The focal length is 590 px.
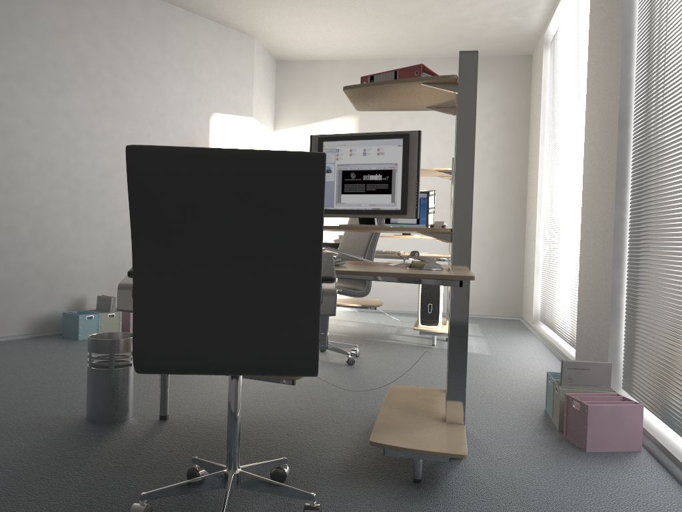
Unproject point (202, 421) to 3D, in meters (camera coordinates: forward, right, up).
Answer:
(2.66, -0.62, -0.74)

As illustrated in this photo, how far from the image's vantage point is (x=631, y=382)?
300 cm

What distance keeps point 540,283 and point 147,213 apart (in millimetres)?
5110

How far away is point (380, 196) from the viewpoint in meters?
2.57

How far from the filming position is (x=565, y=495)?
1.98 meters

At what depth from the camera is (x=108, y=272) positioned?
5123 millimetres

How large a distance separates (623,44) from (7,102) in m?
4.19

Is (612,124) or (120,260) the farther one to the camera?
(120,260)

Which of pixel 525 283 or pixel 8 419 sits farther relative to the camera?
pixel 525 283

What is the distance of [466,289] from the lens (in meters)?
2.26

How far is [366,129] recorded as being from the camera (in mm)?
7006

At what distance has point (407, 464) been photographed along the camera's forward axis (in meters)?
2.21

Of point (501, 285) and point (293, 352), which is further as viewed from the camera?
point (501, 285)

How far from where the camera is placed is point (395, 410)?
2.43 m

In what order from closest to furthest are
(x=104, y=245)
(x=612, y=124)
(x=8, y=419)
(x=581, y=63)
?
(x=8, y=419)
(x=612, y=124)
(x=581, y=63)
(x=104, y=245)

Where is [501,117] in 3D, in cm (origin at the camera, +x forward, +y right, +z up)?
(673, 183, 158)

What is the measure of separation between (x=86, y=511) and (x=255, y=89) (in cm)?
538

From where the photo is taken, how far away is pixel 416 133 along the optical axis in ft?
8.27

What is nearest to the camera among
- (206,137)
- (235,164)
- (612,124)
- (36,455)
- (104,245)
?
(235,164)

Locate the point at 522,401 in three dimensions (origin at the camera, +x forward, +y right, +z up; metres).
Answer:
(3.16, 0.97, -0.78)

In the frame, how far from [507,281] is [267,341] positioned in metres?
5.61

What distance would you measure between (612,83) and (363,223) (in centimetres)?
173

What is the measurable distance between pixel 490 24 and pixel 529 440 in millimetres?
4505
